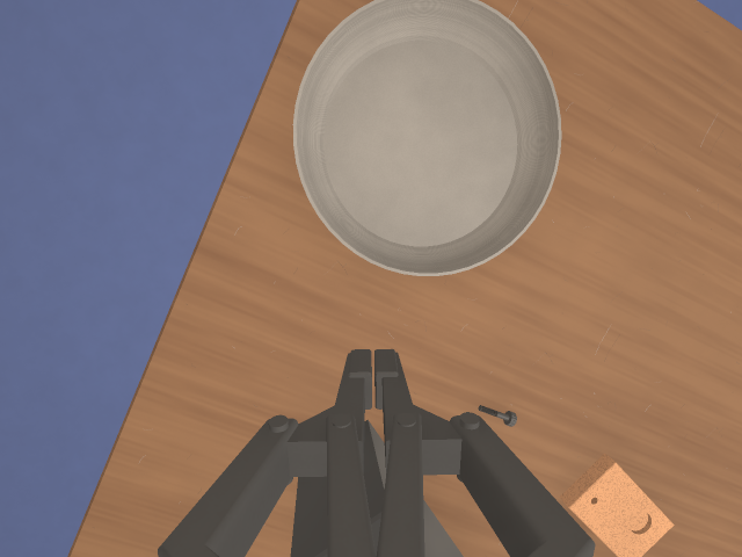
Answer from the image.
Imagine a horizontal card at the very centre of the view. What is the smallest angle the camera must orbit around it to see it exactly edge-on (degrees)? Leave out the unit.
80
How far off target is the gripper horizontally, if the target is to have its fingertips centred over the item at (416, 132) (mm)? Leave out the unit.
103
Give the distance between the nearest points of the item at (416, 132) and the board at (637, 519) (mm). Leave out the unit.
178
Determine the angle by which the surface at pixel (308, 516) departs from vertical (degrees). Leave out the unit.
0
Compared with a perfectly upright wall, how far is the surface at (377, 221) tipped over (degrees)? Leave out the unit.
90
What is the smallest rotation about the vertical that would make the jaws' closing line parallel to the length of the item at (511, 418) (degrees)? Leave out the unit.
24
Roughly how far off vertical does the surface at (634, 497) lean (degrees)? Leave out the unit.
90
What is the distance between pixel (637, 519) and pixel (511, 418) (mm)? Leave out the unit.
133
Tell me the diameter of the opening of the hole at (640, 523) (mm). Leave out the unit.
17
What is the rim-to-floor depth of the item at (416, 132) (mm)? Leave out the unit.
20
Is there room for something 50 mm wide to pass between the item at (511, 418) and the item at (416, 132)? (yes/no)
yes
